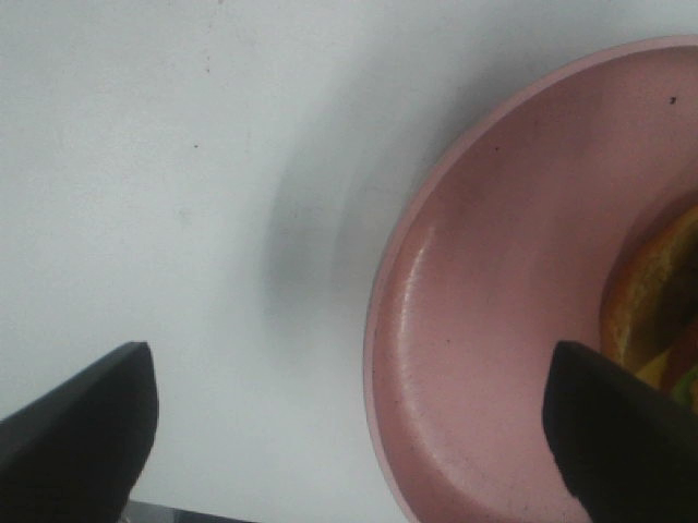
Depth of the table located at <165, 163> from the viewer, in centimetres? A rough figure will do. Estimated at 18 centimetres.
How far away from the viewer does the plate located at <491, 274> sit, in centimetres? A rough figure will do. Roughly 20 centimetres from the viewpoint.
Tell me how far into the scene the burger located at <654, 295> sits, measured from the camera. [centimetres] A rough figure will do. The burger located at <654, 295> sits about 19 centimetres away.
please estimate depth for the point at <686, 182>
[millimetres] Approximately 198 millimetres.
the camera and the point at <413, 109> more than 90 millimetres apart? Yes
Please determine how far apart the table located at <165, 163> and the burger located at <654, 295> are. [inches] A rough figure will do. ~7 inches
